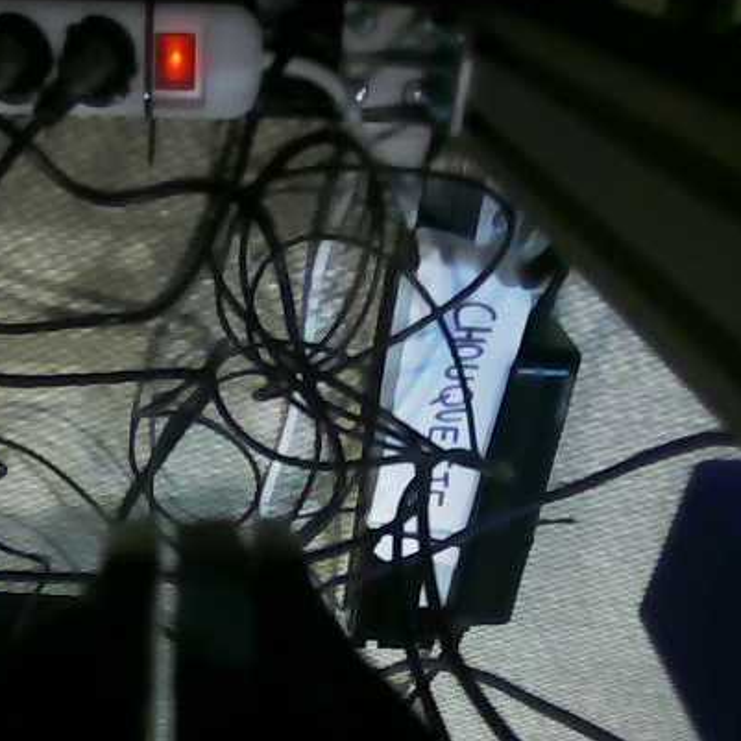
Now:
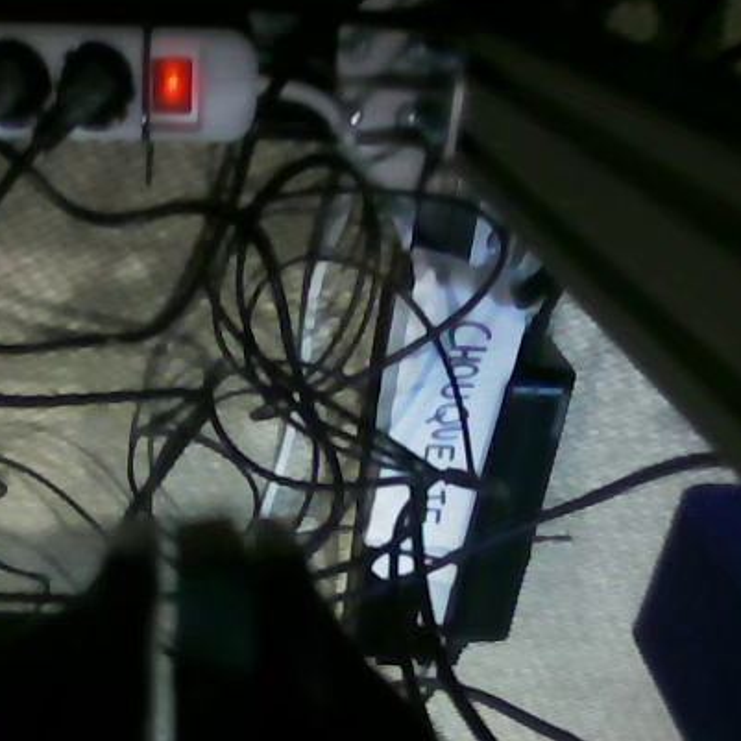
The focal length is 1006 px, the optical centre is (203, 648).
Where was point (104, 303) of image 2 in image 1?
[106, 283]
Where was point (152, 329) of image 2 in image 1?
[154, 309]
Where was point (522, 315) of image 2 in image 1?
[527, 295]
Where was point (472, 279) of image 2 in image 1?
[477, 259]
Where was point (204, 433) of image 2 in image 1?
[206, 413]
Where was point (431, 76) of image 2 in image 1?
[437, 52]
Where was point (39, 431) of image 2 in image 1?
[40, 412]
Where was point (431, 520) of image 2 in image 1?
[434, 501]
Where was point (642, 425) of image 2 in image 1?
[647, 408]
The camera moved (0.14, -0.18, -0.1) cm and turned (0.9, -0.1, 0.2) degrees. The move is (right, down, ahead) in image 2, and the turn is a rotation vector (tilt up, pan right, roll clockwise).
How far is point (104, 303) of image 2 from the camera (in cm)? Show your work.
Same point in image 1: (106, 283)
Lens distortion: small
Without the rotation = (106, 283) rotated by (-0.9, 0.1, -0.2) degrees = (107, 301)
Parallax in x = 107 - 104 = 3 px, too small to triangulate
Depth by eye ≈ 72.4 cm
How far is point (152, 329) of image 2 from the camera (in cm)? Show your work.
Same point in image 1: (154, 309)
Lens distortion: small
Without the rotation = (154, 309) rotated by (-0.9, 0.1, -0.2) degrees = (155, 327)
Parallax in x = 155 - 152 = 3 px, too small to triangulate
Depth by eye ≈ 72.9 cm
